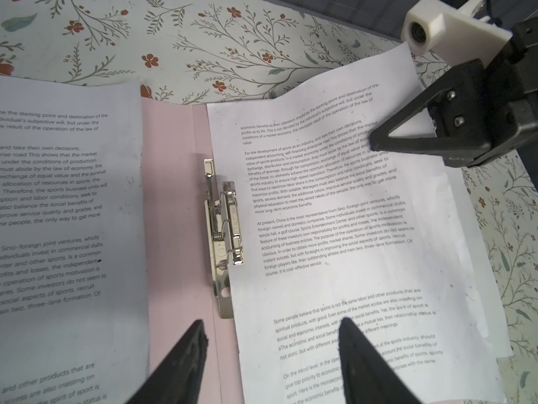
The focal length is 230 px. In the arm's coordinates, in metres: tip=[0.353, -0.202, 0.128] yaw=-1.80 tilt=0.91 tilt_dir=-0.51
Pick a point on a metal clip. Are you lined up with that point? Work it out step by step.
Metal clip: at (218, 219)
Spot straight below the gripper: (225, 318)
Error right in the image: about -0.013 m
Error up in the image: about 0.076 m
Image right, in the arm's axes = (cos(yaw), sin(yaw)) = (cos(-1.80), sin(-1.80)) = (-0.227, -0.974)
Image up, in the arm's axes = (-sin(yaw), cos(yaw)) = (0.974, -0.227)
Move = error right * image right + error up * image up = -0.013 * (-0.227, -0.974) + 0.076 * (0.974, -0.227) = (0.077, -0.005) m
Target = tip + move = (0.353, -0.202) + (0.077, -0.005) = (0.430, -0.207) m
Distance to move = sqrt(0.077^2 + (-0.005)^2) = 0.077 m
Lined up (within 0.02 m)? 0.077 >= 0.02, so no
